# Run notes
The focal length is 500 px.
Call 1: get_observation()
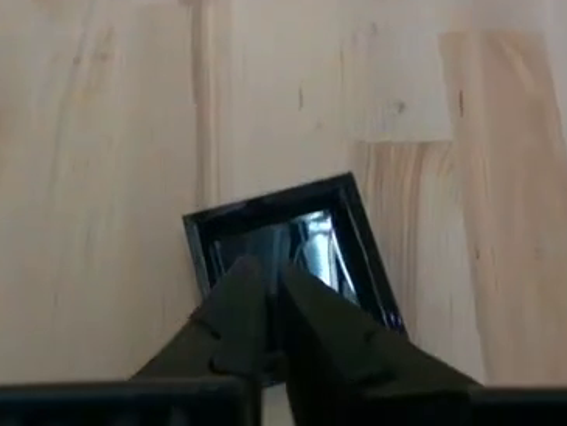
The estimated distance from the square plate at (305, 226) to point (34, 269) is 0.10 meters.
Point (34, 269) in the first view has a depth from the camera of 0.18 meters.
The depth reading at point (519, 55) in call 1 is 0.21 meters.
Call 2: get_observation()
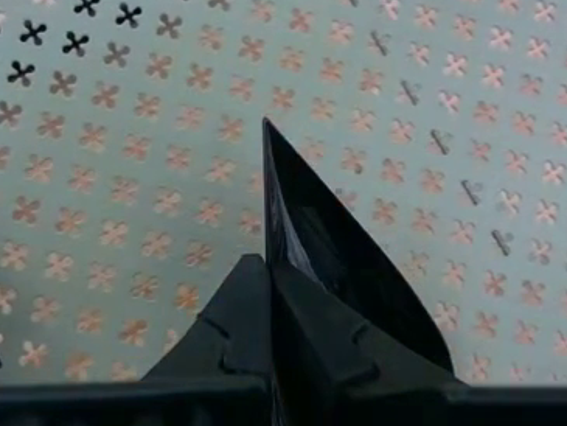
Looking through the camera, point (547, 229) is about 0.15 meters away.
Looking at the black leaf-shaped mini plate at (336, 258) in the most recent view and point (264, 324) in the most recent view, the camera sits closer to point (264, 324) in the most recent view.
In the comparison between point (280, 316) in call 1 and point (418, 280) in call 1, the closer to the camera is point (280, 316) in call 1.
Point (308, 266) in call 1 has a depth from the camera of 0.18 meters.
